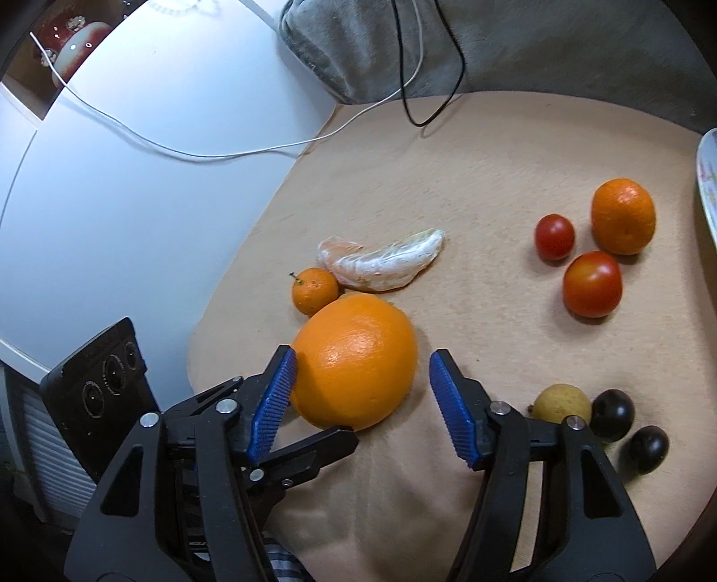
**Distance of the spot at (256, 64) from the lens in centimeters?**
28 centimetres.

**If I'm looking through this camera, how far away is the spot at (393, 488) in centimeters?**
12 centimetres.

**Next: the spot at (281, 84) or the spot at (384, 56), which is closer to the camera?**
The spot at (384, 56).

